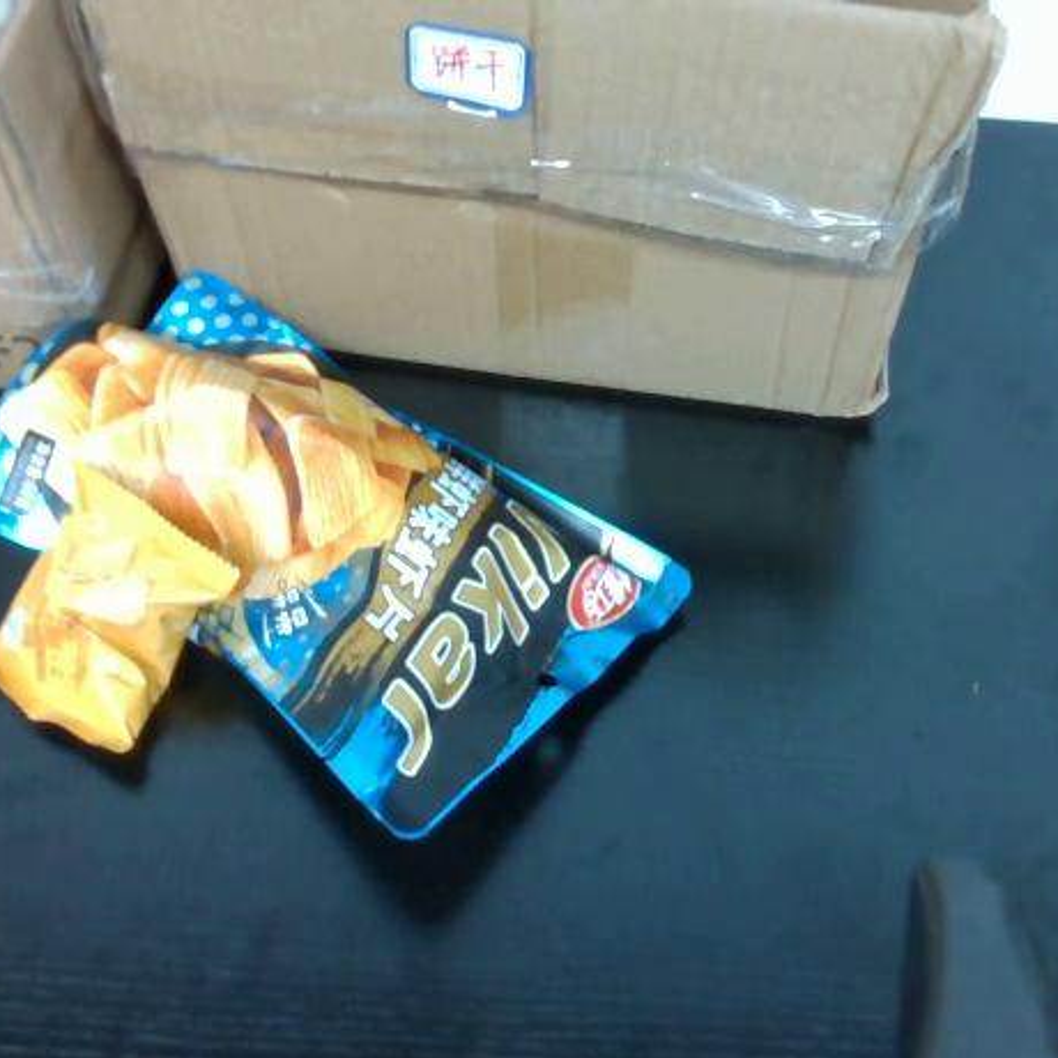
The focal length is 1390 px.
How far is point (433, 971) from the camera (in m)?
0.44
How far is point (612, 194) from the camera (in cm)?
47.4
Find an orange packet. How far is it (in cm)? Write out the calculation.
Position in the image: (86, 649)
Opposite edges: (35, 718), (161, 518)
Apparent size = √((161 - 35)² + (718 - 518)²) = 236 px
Real size ≈ 8.1 cm
Depth = focal length × real size / apparent size = 1390 × 8.1 / 236 = 47.7 cm
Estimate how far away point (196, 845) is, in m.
0.46
